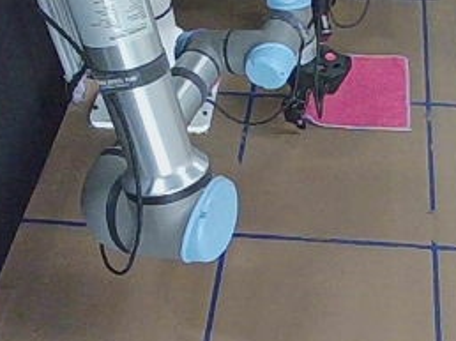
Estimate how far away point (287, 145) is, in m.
1.40
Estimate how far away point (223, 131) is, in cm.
141.2
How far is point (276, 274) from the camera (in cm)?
120.1
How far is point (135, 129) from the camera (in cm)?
76.5
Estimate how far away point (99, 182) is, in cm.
90.1
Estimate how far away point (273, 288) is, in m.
1.18
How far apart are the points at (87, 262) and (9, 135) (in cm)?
39.9
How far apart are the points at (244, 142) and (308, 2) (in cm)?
35.9
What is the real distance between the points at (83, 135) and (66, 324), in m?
0.46
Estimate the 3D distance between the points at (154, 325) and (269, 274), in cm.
22.4
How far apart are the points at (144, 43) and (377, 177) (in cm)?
70.5
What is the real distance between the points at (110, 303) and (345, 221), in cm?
46.4
